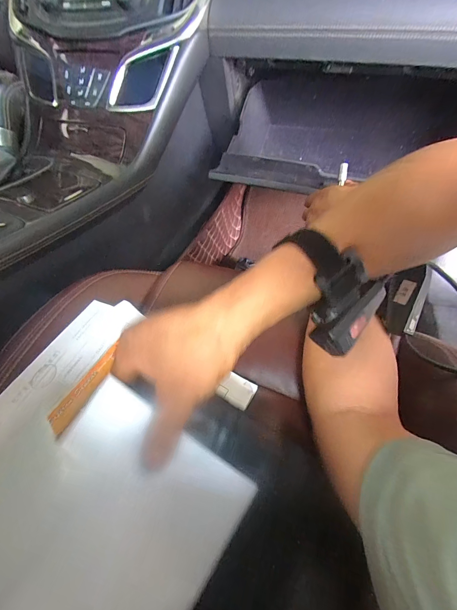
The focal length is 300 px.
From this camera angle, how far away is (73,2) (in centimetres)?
46.5

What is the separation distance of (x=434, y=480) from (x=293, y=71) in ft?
1.855

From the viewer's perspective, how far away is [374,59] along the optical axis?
0.435 meters

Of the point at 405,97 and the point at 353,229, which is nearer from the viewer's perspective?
the point at 353,229

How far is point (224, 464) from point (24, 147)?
1.962 ft

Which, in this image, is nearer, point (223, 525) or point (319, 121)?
point (223, 525)

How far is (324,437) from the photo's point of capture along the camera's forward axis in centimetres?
25.8

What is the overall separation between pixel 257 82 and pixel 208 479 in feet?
2.045

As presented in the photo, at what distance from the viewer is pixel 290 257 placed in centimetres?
22.0

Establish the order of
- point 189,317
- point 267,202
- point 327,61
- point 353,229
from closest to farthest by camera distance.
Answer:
1. point 189,317
2. point 353,229
3. point 327,61
4. point 267,202

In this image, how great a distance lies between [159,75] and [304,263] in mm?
442

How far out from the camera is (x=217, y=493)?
22.2 centimetres

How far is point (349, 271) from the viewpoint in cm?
22.3

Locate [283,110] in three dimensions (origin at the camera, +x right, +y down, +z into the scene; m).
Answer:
(0.106, -0.382, 0.626)

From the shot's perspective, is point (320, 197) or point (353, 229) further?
point (320, 197)

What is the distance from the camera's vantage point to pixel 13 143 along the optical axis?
0.430 metres

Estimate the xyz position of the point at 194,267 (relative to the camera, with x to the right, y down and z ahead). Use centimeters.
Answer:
(-5.2, -5.3, 44.2)

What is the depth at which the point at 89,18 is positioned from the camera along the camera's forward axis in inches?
18.15

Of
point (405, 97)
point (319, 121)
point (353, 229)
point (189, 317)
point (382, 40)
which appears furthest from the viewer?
point (319, 121)

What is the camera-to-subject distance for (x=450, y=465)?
0.184 meters

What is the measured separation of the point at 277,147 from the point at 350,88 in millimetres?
198

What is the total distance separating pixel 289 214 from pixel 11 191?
2.336 ft

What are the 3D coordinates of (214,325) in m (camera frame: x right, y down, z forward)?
(-0.010, 0.015, 0.203)
